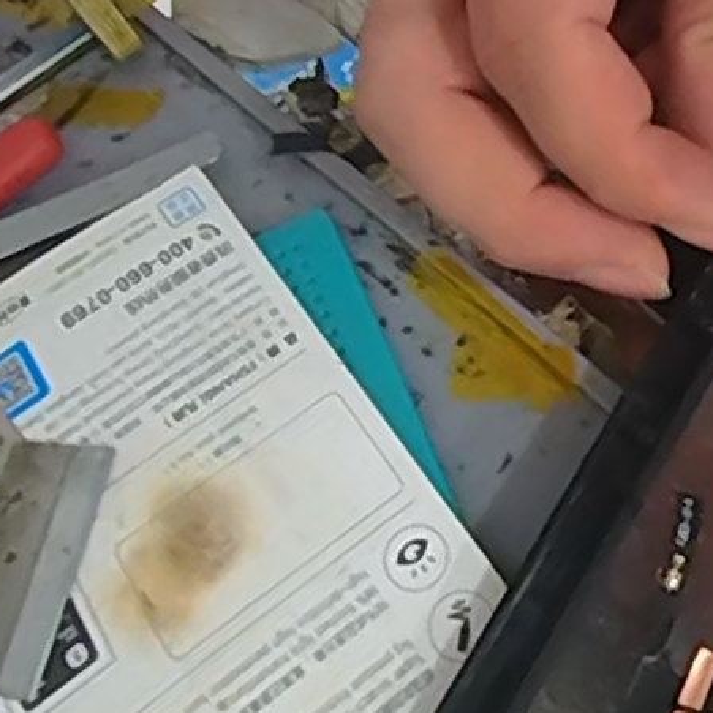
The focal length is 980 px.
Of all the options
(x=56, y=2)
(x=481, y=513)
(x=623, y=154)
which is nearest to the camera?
(x=623, y=154)

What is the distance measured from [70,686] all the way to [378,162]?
11.0cm

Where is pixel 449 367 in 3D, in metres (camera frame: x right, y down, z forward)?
(0.017, 0.002, 0.181)

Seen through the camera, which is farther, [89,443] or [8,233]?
[8,233]

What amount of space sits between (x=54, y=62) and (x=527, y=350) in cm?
12.7

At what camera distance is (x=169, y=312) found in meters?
0.189

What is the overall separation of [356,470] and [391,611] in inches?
0.92

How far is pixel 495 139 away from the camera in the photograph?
153 millimetres

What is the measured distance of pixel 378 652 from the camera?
156 millimetres

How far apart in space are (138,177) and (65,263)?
0.025 meters

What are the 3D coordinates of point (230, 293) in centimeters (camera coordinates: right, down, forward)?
(-2.3, -1.2, 18.8)

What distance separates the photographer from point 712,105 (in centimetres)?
15.0

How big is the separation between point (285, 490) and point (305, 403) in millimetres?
15

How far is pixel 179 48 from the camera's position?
23.0 cm

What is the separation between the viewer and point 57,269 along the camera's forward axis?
0.199 m

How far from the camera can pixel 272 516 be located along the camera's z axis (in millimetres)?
169

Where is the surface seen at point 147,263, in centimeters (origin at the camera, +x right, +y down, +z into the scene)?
(-3.9, -1.9, 19.4)

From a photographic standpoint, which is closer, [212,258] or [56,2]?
[212,258]

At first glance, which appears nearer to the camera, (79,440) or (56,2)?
(79,440)

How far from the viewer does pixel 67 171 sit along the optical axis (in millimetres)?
222

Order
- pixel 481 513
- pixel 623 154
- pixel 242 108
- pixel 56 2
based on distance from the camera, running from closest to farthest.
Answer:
pixel 623 154 → pixel 481 513 → pixel 242 108 → pixel 56 2

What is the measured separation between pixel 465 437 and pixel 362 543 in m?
0.026

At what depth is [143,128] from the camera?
222 mm
